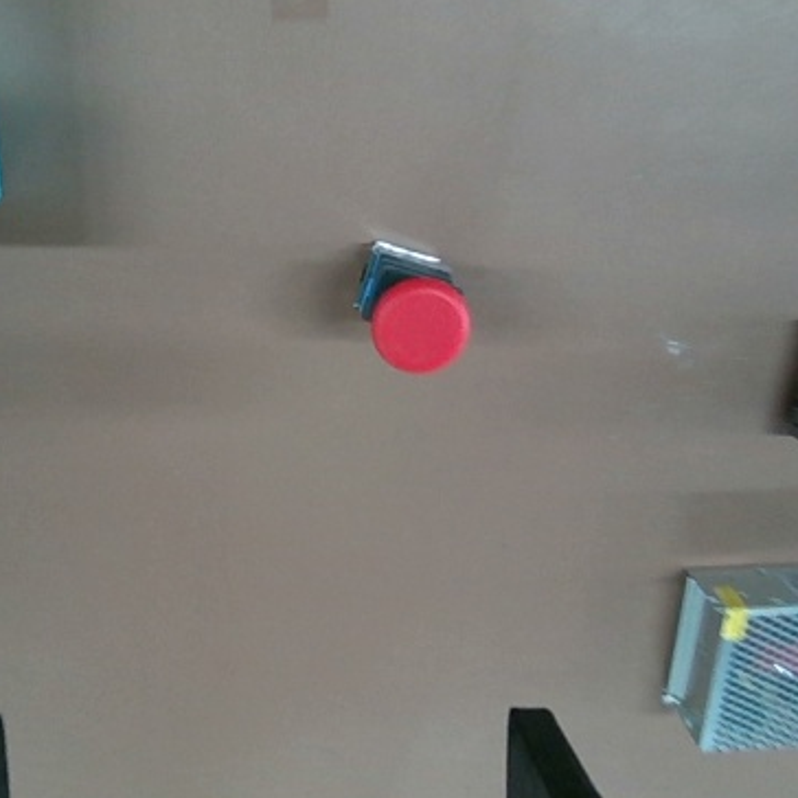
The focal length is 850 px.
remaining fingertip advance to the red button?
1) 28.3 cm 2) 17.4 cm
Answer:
2
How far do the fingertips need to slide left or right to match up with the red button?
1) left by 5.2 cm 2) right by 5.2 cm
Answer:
2
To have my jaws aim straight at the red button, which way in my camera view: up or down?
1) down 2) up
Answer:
2
